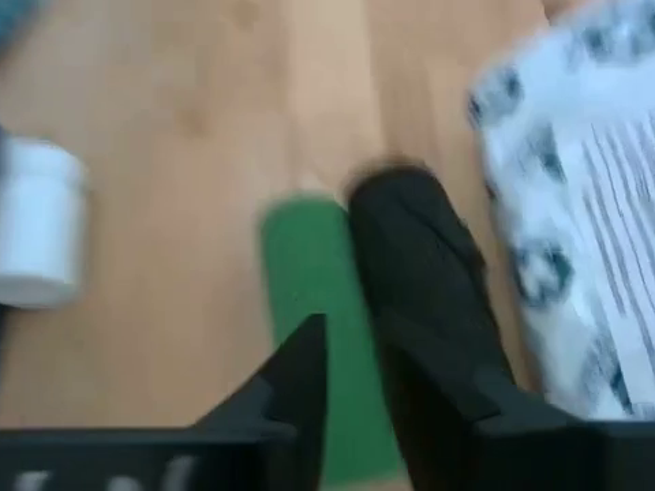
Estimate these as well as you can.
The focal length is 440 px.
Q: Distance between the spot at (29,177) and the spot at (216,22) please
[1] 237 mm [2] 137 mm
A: 2
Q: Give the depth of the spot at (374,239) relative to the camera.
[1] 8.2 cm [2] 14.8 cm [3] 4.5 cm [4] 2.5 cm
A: 2
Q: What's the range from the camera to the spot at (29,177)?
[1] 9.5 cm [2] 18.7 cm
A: 2
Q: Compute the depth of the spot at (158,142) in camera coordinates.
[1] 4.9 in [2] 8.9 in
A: 2
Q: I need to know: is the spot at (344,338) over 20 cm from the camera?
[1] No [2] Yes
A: 1
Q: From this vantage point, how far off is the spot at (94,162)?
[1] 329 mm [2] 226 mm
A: 2
